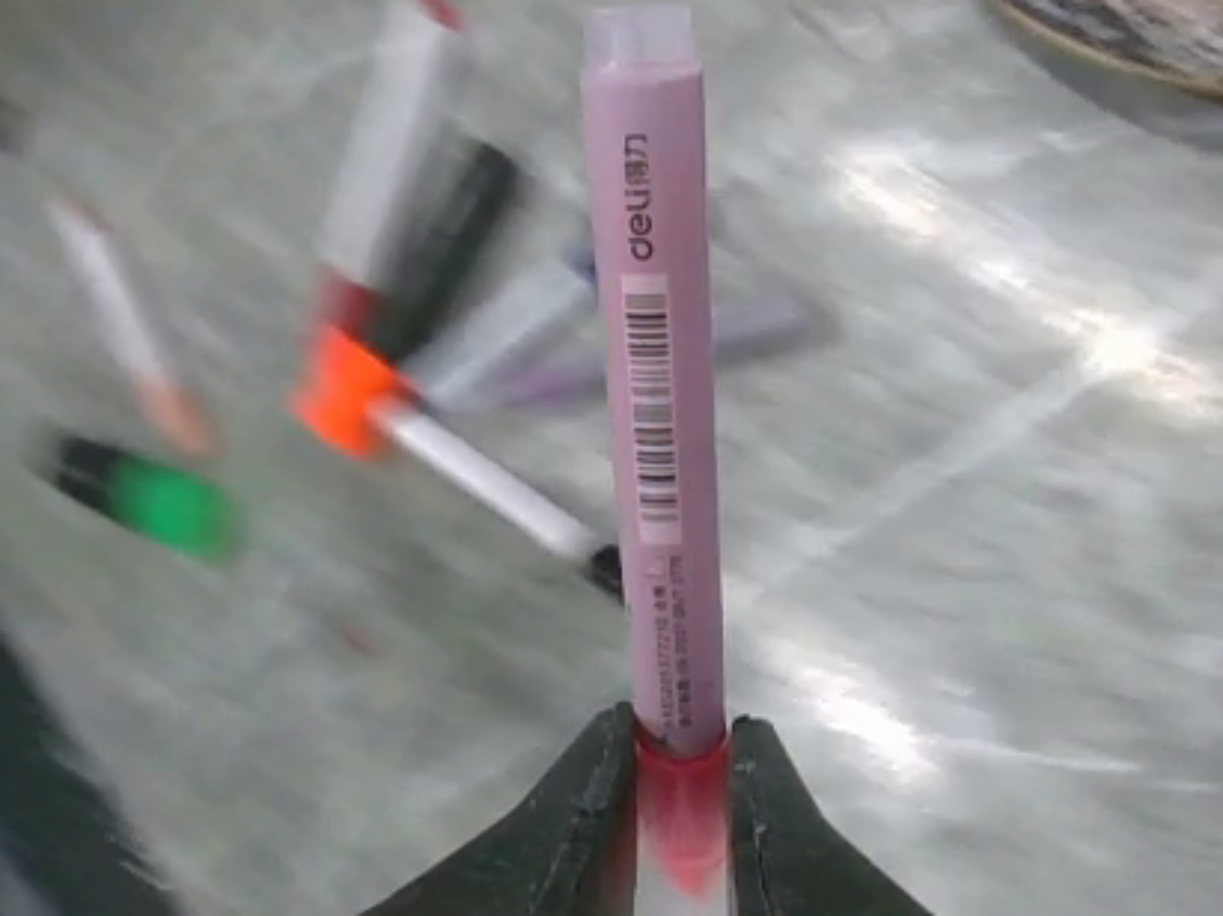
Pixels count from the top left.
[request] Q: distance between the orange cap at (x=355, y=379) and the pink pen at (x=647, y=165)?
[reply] 286 mm or so.
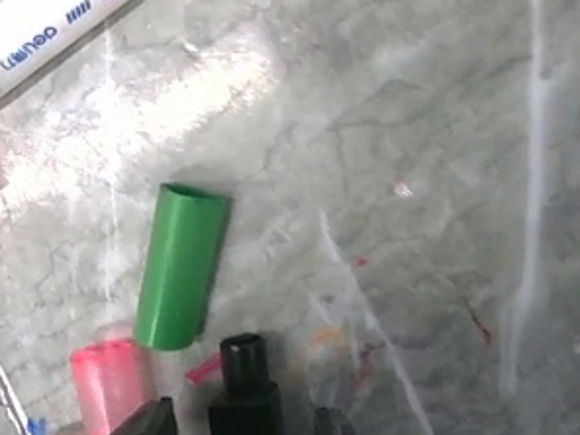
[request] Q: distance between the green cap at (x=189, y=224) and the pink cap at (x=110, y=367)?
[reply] 33 mm or so.
